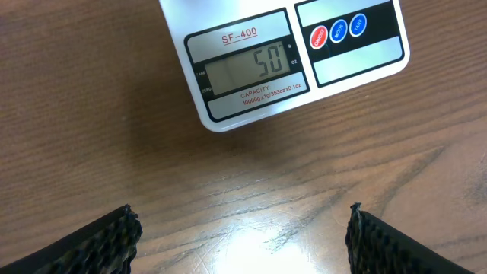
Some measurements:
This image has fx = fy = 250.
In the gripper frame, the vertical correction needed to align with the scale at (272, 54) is 51 mm up.
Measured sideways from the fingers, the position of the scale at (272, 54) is 18 mm right.
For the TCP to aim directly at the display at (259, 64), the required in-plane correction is 10 mm right and 45 mm up.
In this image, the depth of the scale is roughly 155 mm.
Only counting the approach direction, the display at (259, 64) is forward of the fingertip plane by 88 mm.
